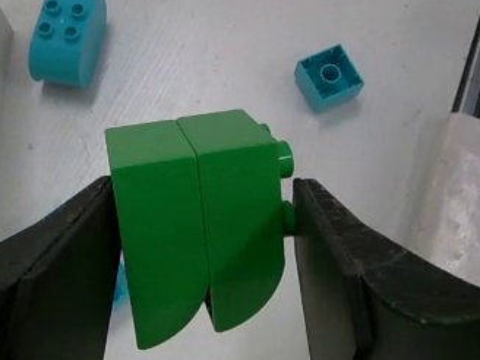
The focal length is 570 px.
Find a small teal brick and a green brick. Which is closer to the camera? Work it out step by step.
Small teal brick: at (72, 18), depth ≈ 34.8 cm
Green brick: at (154, 164), depth ≈ 12.4 cm
Comparison: 12.4 < 34.8
Closer to the camera: green brick
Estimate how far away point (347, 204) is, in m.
0.353
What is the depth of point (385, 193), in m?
0.356
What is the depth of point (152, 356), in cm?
31.7
